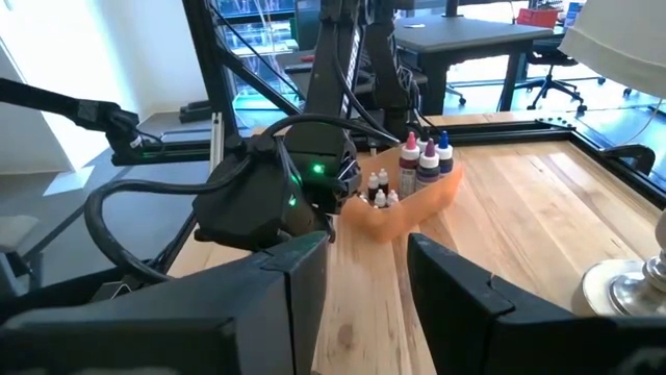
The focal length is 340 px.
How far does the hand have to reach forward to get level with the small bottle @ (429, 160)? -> About 37.5 cm, forward only.
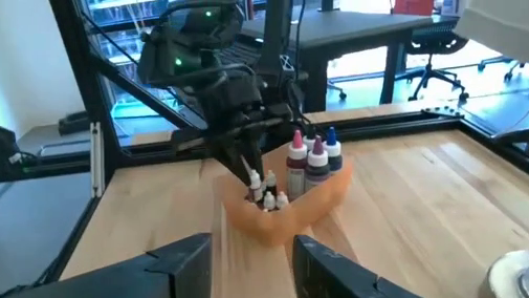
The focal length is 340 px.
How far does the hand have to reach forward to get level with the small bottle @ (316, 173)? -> About 36.0 cm, forward only.
